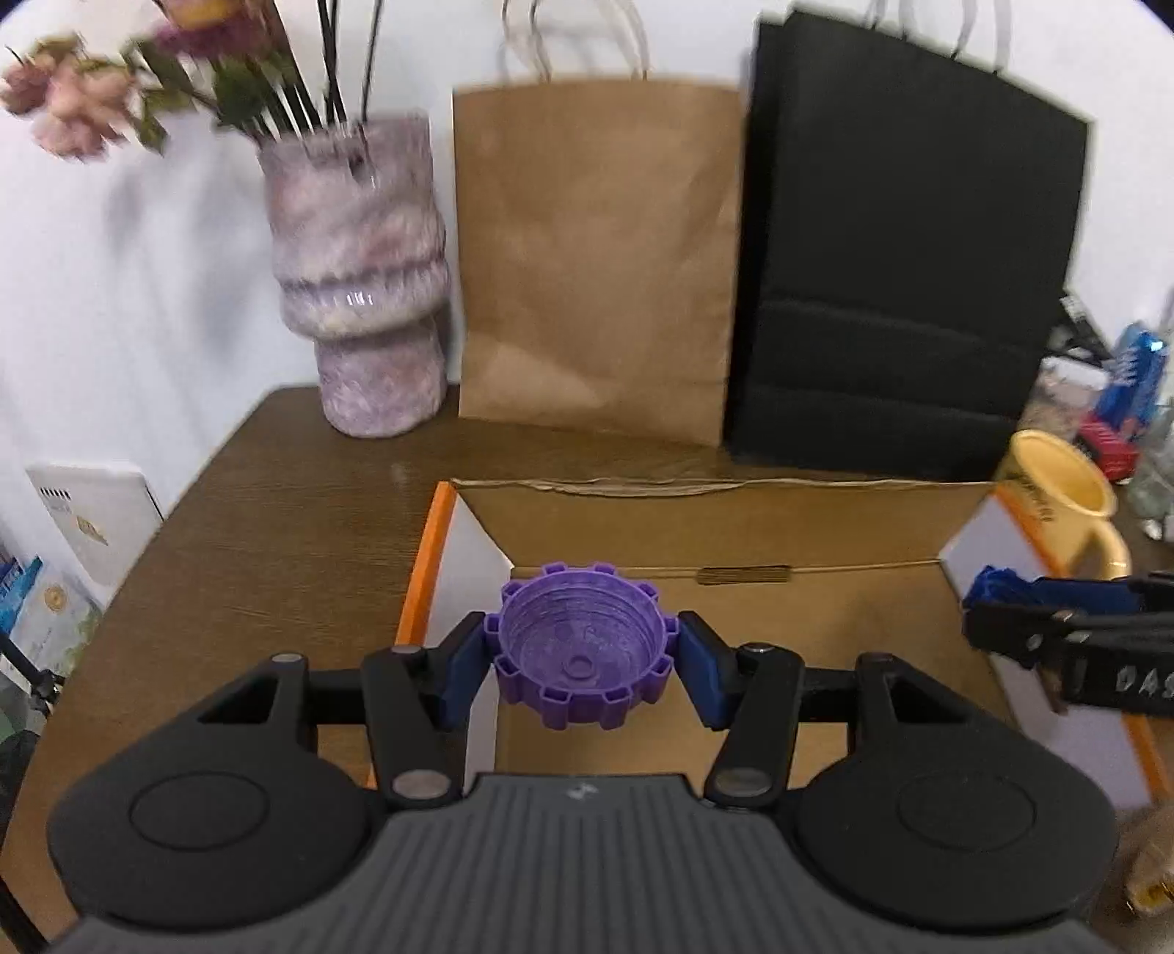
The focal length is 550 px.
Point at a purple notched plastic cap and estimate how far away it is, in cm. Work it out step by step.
Position in the image: (580, 643)
Endpoints: (491, 646), (673, 646)
Size in pixels = 673 − 491 = 182 px
Real size ≈ 4.6 cm
Depth = focal length × real size ÷ size in pixels = 550 × 4.6 ÷ 182 = 13.9 cm
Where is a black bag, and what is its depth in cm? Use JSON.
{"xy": [910, 190], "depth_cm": 26.3}
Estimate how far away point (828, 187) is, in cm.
27.3
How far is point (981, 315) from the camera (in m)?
0.30
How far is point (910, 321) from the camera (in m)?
0.32
